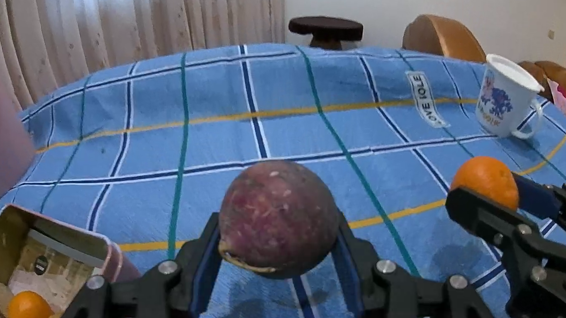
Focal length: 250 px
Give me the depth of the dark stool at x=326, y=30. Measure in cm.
174.8 centimetres

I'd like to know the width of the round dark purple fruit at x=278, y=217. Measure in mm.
47 millimetres

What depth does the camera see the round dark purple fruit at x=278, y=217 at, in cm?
8.3 centimetres

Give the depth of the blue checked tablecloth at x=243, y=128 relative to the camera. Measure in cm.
27.1 centimetres

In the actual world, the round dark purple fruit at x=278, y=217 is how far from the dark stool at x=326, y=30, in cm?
195.9 centimetres

